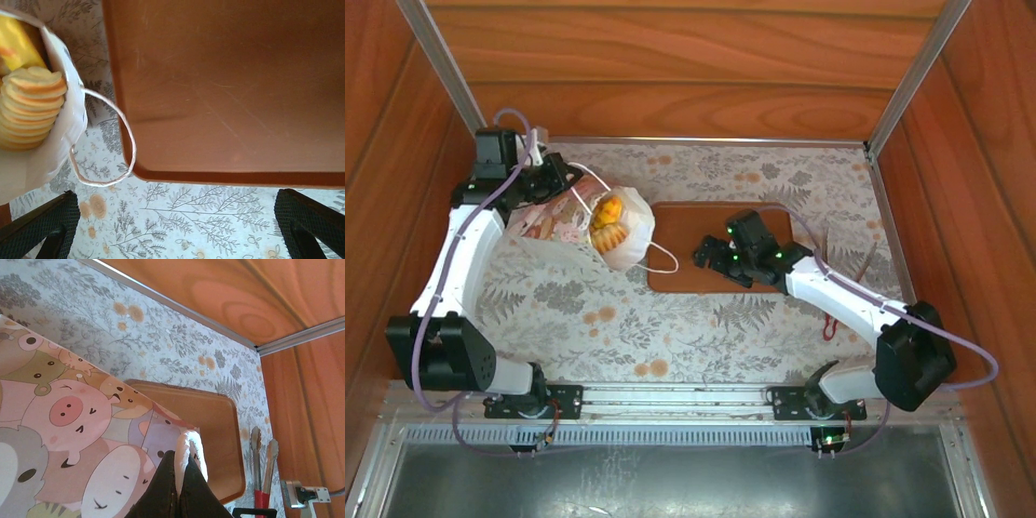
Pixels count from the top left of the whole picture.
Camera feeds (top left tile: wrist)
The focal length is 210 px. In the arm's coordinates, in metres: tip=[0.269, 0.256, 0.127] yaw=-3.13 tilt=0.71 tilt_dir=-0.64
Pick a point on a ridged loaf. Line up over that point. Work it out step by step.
Ridged loaf: pixel (29, 105)
Spot straight below the gripper: (246, 159)
Error right in the image ≈ -0.213 m
Error up in the image ≈ 0.054 m
Image right, in the arm's axes = (cos(yaw), sin(yaw)) = (cos(-3.13), sin(-3.13)) = (-1.000, -0.012)
Image up, in the arm's axes = (-sin(yaw), cos(yaw)) = (0.012, -1.000)
Move = error right · image right + error up · image up = -0.213 · (-1.000, -0.012) + 0.054 · (0.012, -1.000) = (0.214, -0.051) m
Goal = tip + move = (0.269, 0.256) + (0.214, -0.051) = (0.483, 0.205) m
Length of the move = √(0.214² + (-0.051)²) = 0.220 m
Lined up before moving (within 0.02 m)? 0.220 ≥ 0.02, so no
